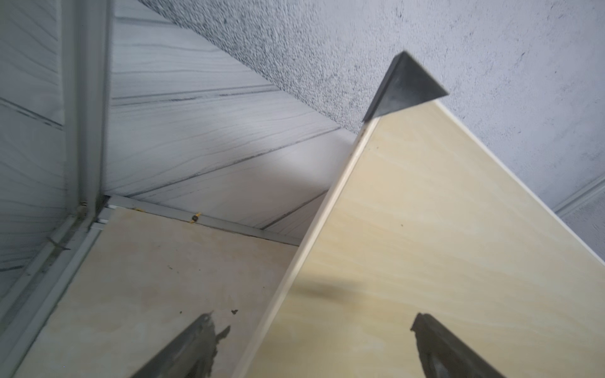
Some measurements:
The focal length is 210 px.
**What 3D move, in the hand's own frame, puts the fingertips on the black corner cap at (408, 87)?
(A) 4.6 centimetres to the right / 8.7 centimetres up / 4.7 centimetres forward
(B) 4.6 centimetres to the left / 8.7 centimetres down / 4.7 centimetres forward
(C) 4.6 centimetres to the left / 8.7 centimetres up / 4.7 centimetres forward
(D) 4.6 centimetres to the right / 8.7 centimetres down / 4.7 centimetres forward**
(A)

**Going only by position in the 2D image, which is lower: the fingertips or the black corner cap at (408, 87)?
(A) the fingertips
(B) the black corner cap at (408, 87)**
(A)

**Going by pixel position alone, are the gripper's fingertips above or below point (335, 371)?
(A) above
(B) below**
(A)

